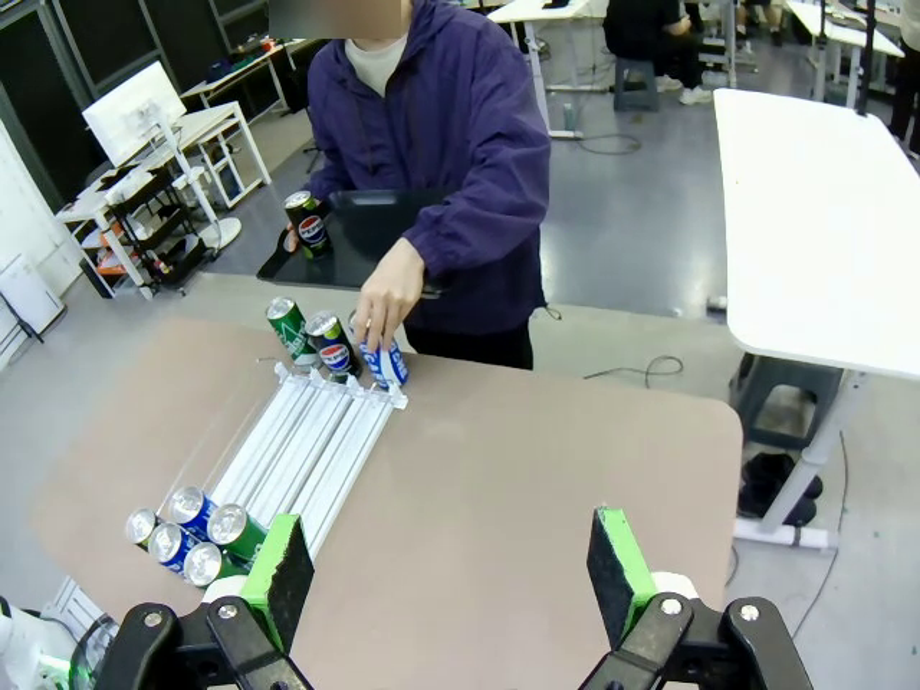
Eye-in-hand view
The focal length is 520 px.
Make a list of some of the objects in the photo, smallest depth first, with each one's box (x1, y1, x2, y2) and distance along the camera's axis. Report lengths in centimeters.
- green soda can: [183, 542, 247, 589]; 47.9 cm
- green soda can: [207, 503, 267, 562]; 50.4 cm
- green soda can: [266, 296, 321, 368]; 76.2 cm
- white table: [714, 89, 920, 548]; 83.6 cm
- dark gray stool: [730, 354, 844, 450]; 128.8 cm
- black shoe: [737, 484, 816, 528]; 133.0 cm
- black shoe: [742, 453, 824, 500]; 136.1 cm
- white computer monitor: [83, 62, 187, 167]; 240.6 cm
- white table: [56, 102, 272, 299]; 275.0 cm
- dark gray stool: [614, 56, 660, 111]; 341.7 cm
- white table: [181, 39, 309, 121]; 358.0 cm

